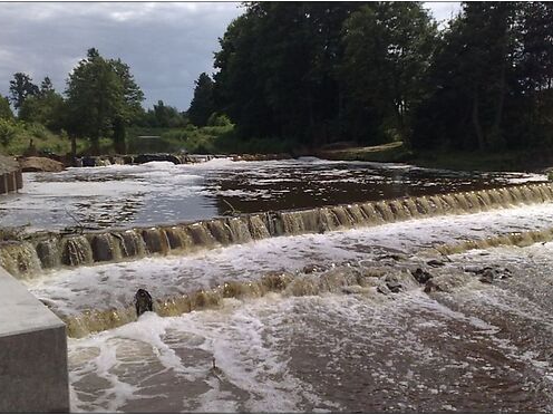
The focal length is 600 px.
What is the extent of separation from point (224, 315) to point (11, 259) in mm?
3926

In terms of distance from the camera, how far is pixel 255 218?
1289 centimetres

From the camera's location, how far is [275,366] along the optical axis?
6.75 m

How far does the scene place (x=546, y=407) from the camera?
5741 mm

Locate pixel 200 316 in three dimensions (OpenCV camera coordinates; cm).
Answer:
(-107, 152, 846)

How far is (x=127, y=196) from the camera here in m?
17.8

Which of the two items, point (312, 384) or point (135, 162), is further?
point (135, 162)

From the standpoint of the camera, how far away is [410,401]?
232 inches

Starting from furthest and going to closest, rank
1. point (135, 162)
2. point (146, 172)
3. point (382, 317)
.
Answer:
1. point (135, 162)
2. point (146, 172)
3. point (382, 317)

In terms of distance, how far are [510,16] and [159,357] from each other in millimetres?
25797

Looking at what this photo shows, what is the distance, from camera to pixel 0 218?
1394 cm

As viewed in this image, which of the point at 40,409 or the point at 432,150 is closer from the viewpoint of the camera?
the point at 40,409

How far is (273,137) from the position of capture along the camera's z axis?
44.4 m

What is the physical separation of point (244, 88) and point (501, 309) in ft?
135

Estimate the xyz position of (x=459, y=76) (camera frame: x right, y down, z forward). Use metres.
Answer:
(8.80, -6.29, 29.02)

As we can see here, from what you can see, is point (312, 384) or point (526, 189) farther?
point (526, 189)

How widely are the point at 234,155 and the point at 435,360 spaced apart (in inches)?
1145

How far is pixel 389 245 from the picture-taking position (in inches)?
491

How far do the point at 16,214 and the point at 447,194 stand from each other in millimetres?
11053

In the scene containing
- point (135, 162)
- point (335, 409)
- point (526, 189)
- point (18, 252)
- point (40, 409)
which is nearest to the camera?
point (40, 409)

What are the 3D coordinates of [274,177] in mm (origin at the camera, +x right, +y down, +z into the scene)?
(-65, -1139, 23313)

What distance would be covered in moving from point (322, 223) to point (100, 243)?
5022 millimetres

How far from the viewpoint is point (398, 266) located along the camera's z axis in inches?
423
